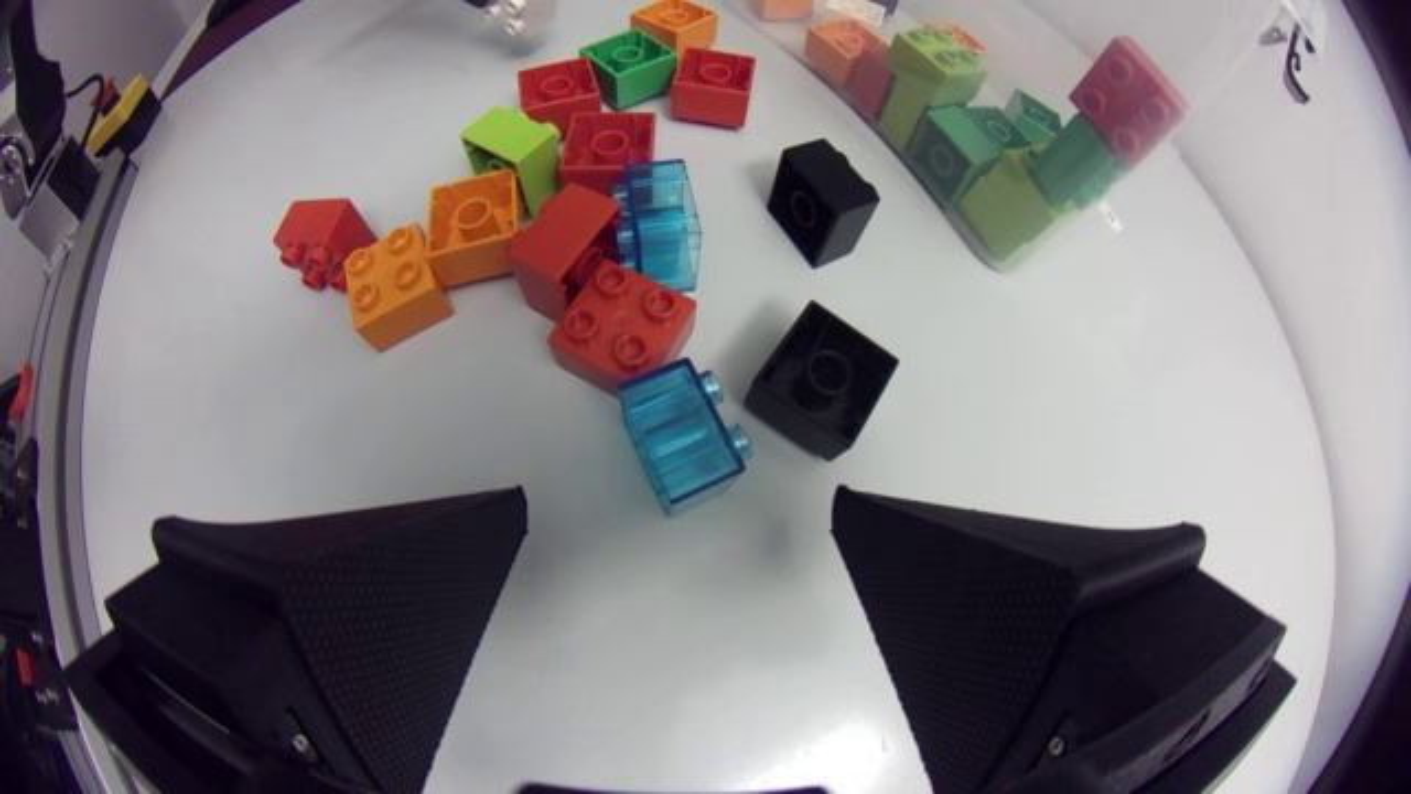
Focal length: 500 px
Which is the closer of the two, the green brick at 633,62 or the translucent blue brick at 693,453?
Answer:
The translucent blue brick.
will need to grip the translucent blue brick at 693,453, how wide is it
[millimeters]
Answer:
21 mm.
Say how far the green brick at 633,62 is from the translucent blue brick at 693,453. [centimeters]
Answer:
17.0 cm.
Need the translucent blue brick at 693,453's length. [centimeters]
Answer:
3.4 cm.
